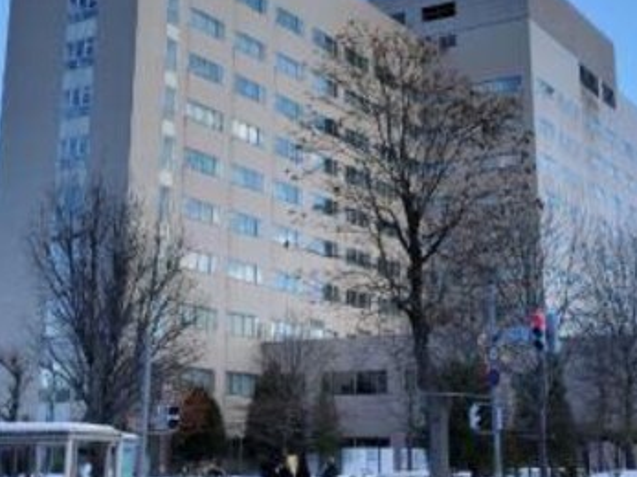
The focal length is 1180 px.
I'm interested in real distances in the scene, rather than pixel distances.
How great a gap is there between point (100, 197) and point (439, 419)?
16.3m

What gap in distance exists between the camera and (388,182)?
40046 mm

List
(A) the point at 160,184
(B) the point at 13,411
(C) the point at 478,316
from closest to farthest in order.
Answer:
1. (C) the point at 478,316
2. (B) the point at 13,411
3. (A) the point at 160,184

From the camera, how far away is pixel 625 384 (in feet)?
196

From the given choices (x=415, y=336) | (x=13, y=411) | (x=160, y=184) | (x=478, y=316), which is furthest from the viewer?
(x=160, y=184)

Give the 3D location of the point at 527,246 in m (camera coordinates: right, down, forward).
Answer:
(8.58, 0.30, 48.75)

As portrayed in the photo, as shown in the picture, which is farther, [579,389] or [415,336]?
[579,389]

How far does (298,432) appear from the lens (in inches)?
2737

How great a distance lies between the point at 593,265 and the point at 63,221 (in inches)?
1152

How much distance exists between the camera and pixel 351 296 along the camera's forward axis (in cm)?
4496

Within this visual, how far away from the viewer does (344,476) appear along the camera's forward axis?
74.5 meters

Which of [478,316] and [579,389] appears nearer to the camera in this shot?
[478,316]

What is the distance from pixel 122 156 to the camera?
74.2 metres

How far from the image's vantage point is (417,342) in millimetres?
37367

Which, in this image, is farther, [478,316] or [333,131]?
[478,316]

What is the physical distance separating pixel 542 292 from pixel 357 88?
15.2 m

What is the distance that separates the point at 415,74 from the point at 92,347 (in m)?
14.9

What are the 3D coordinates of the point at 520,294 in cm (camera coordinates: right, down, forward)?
(844, 229, 4995)

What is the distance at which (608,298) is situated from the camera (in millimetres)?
60298

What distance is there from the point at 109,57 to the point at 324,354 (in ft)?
81.1

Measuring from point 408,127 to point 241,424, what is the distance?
45.8 metres

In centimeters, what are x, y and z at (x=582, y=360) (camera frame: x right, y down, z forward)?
(1399, 638, 6370)

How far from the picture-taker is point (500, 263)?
4960cm
